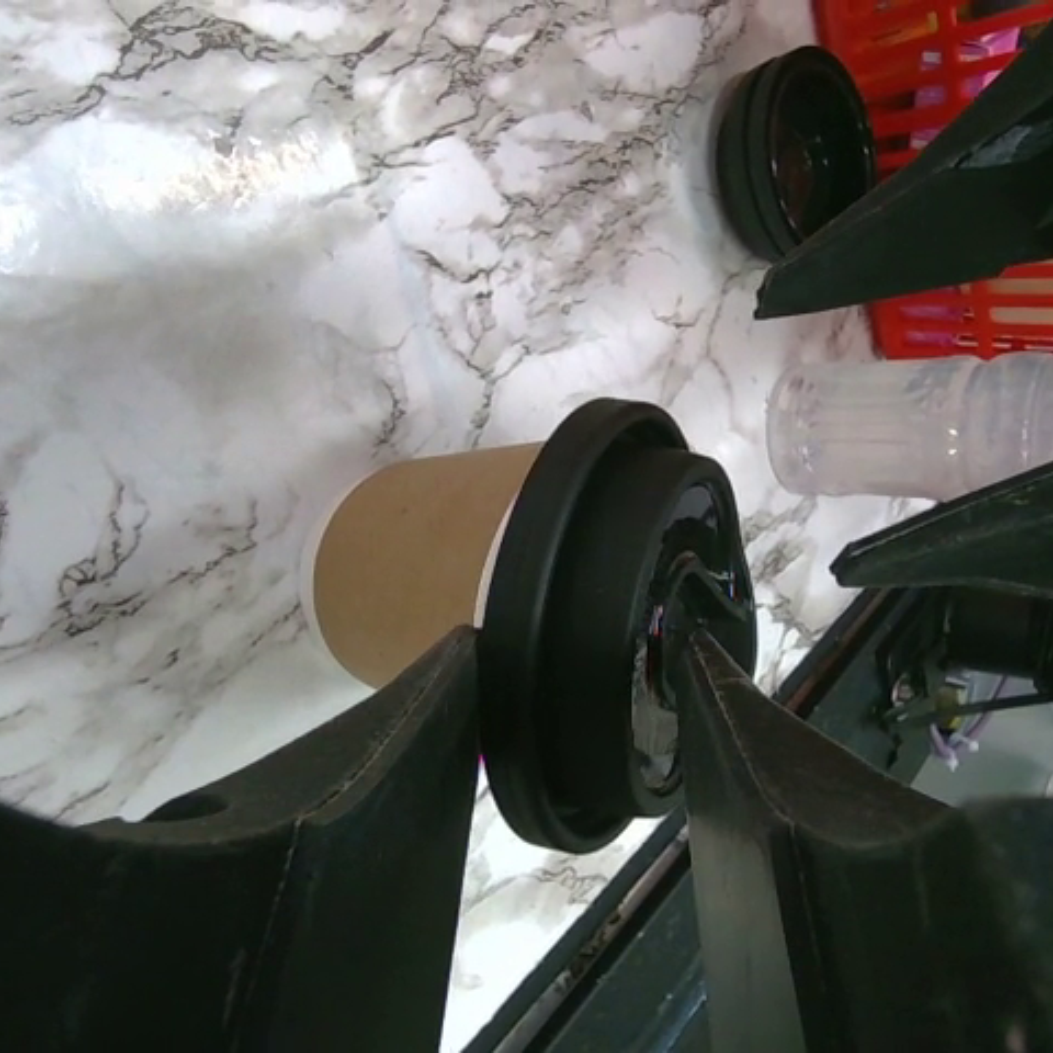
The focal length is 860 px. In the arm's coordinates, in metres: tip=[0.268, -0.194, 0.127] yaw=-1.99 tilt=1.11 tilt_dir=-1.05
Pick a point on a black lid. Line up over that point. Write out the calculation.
Black lid: pixel (621, 558)
Where the gripper would land: (579, 645)
Offset right in the image: about 0.000 m
Offset up in the image: about 0.015 m
Image right, in the arm's axes = (cos(yaw), sin(yaw)) = (cos(-1.99), sin(-1.99)) = (-0.407, -0.913)
Image up, in the arm's axes = (-sin(yaw), cos(yaw)) = (0.913, -0.407)
Move = offset right * image right + offset up * image up = 0.000 * (-0.407, -0.913) + 0.015 * (0.913, -0.407) = (0.014, -0.006) m
Goal = tip + move = (0.268, -0.194) + (0.014, -0.006) = (0.282, -0.200) m
Length of the move = sqrt(0.014^2 + (-0.006)^2) = 0.015 m
Already lined up (within 0.02 m)? 0.015 < 0.02, so yes
